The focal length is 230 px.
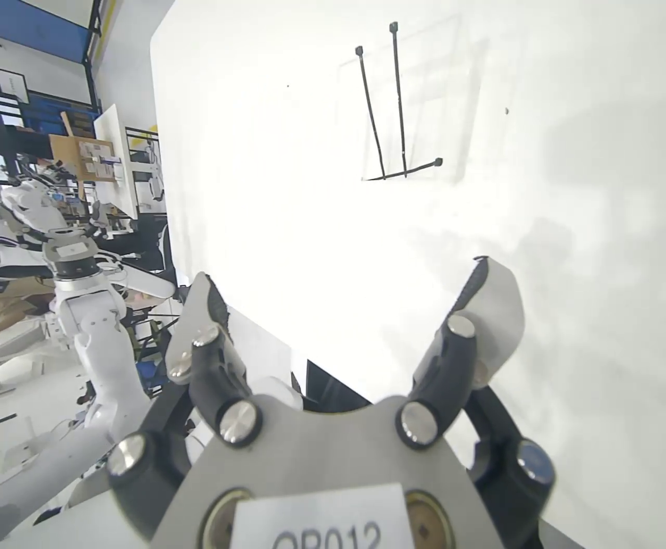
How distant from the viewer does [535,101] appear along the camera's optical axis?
14.6cm

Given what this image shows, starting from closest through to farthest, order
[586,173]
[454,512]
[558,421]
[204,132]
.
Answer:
[454,512] < [586,173] < [558,421] < [204,132]

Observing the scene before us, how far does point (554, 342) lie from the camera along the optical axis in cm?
15.5

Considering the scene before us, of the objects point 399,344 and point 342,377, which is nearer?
point 399,344

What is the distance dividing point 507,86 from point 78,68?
5.422 metres

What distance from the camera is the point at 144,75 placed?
2.181 meters

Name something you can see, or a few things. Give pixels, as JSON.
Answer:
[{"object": "thin clear sheet", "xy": [467, 105]}]

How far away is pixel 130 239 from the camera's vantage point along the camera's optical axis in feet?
6.683

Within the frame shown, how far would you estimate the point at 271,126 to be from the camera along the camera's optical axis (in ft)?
1.062

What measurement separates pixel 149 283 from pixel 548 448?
7.179ft

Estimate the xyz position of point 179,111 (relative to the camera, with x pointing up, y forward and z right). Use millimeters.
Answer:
(320, 509, -374)

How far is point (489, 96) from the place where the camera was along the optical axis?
0.529 feet

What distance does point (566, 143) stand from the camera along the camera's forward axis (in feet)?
0.457

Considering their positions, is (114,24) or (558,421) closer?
(558,421)

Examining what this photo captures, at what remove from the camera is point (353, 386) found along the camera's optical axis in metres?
0.284

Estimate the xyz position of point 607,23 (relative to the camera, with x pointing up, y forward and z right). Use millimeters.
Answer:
(126, 122, 138)

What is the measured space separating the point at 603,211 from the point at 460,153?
92 mm

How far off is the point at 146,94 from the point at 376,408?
10.911 ft
